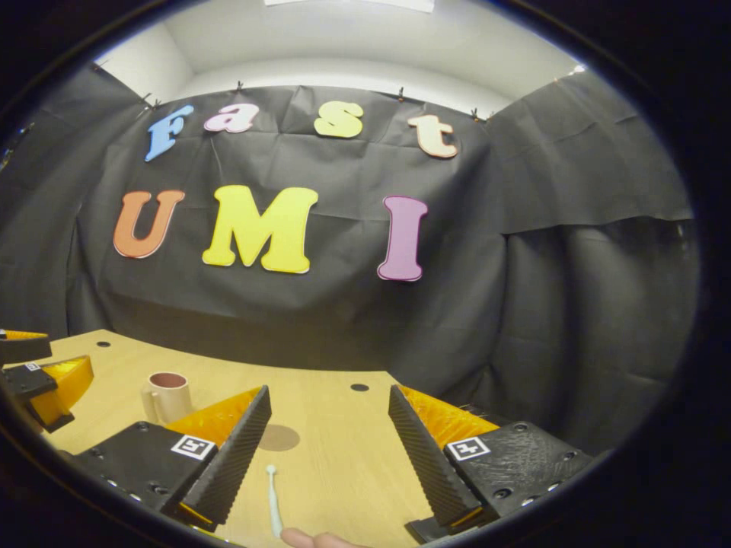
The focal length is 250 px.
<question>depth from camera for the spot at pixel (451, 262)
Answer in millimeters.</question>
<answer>797 mm.</answer>
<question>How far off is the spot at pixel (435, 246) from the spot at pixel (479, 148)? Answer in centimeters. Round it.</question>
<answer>59 cm.</answer>
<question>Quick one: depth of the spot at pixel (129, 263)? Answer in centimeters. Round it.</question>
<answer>59 cm.</answer>
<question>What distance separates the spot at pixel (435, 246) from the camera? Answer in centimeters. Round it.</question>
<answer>79 cm.</answer>
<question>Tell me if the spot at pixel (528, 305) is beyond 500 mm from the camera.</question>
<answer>Yes.</answer>
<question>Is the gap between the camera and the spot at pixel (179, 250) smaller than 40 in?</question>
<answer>Yes.</answer>
